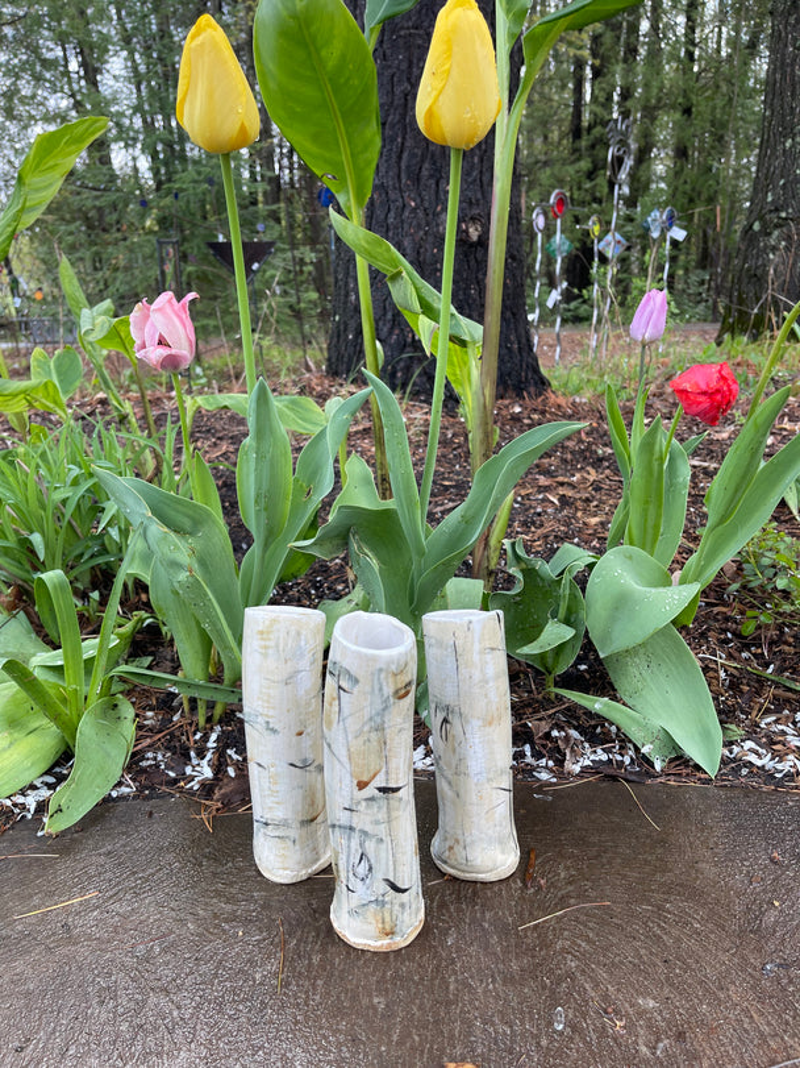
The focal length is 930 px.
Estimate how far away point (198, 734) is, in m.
0.566
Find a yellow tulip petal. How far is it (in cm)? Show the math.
Location: (215, 91)
Opposite edges: (200, 16), (228, 152)
Size in pixels = √((228 − 200)² + (152 − 16)²) = 139 px
Physical size ≈ 6.6 cm
Depth = focal length × physical size / size in pixels = 930 × 6.6 / 139 = 44.2 cm
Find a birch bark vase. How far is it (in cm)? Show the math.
Location: (371, 781)
Opposite edges: (369, 613), (376, 950)
Size in pixels = √((376 − 369)² + (950 − 613)²) = 337 px
Physical size ≈ 14.5 cm
Depth = focal length × physical size / size in pixels = 930 × 14.5 / 337 = 40.0 cm
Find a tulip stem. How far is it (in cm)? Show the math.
Location: (441, 336)
Opposite edges: (423, 536), (459, 149)
Size in pixels = √((459 − 423)² + (536 − 149)²) = 389 px
Physical size ≈ 21.4 cm
Depth = focal length × physical size / size in pixels = 930 × 21.4 / 389 = 51.2 cm
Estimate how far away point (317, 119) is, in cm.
51.1
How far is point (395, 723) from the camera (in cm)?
39.3
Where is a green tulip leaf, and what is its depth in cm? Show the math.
Location: (187, 557)
Opposite edges: (98, 468), (240, 670)
Size in pixels = √((240 − 98)² + (670 − 468)²) = 247 px
Physical size ≈ 13.3 cm
Depth = focal length × physical size / size in pixels = 930 × 13.3 / 247 = 50.1 cm
